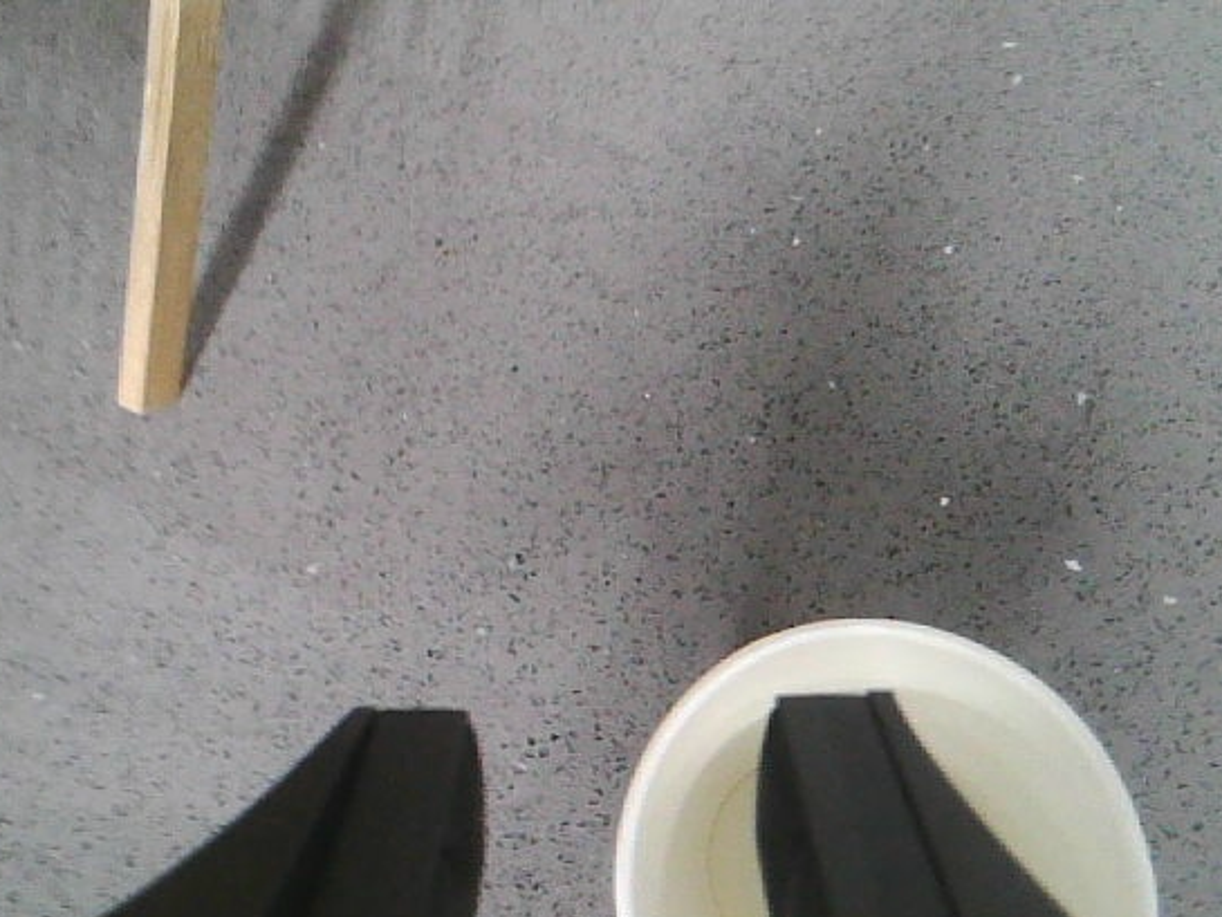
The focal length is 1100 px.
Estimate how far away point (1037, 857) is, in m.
0.20
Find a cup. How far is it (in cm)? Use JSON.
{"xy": [1041, 785], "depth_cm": 19.7}
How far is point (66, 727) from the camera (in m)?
0.34
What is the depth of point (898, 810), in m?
0.09
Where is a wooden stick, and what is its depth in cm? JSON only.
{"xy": [169, 202], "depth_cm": 34.5}
